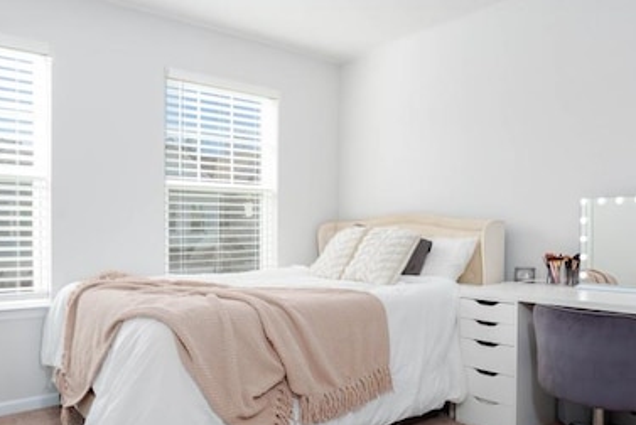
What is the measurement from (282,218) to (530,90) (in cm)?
199

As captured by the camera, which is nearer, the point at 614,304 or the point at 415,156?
the point at 614,304

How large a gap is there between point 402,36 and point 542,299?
94.3 inches

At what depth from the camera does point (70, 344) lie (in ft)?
8.82

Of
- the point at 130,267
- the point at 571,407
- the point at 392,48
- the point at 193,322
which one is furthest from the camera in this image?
the point at 392,48

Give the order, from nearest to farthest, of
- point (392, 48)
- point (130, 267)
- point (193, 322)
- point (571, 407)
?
point (193, 322) < point (571, 407) < point (130, 267) < point (392, 48)

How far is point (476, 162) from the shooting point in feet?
12.0

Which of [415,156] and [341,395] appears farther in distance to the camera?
[415,156]

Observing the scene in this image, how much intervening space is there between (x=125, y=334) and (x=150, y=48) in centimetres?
235

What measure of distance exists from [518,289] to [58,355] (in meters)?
2.43

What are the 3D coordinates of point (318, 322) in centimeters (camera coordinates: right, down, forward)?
(0, 48, 239)

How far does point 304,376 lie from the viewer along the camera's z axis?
2241mm

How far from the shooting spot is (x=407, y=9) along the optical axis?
370cm

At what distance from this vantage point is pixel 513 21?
3.50 meters

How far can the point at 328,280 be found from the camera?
337 cm

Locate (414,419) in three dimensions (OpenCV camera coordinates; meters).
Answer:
(0.52, 1.12, 2.96)

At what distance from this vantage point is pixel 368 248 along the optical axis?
3.37 m

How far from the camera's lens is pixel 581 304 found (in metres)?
2.36

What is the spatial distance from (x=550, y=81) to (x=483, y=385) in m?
1.78

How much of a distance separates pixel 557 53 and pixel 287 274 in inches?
83.2

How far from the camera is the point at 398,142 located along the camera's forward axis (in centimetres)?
423

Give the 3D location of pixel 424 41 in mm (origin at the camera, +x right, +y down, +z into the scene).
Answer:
(749, -1185, 4060)

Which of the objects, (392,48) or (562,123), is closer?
(562,123)
